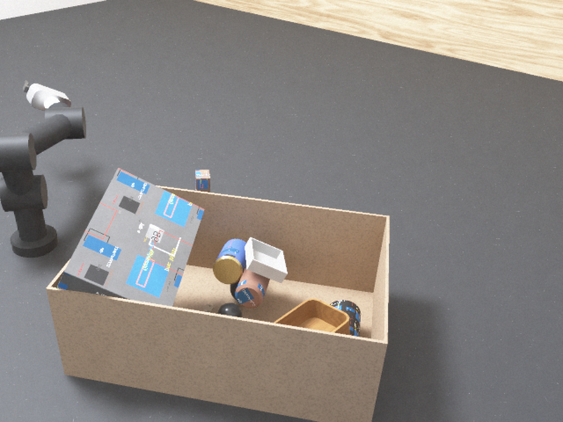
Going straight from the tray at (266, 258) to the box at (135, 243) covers 1 foot.
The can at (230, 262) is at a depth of 4 feet.
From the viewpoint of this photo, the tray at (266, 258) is 4 feet away.
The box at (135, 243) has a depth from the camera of 4 feet.
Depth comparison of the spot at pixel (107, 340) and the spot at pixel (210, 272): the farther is the spot at pixel (210, 272).
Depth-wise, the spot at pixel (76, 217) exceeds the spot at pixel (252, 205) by 1 foot.
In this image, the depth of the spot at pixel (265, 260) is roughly 4 feet.
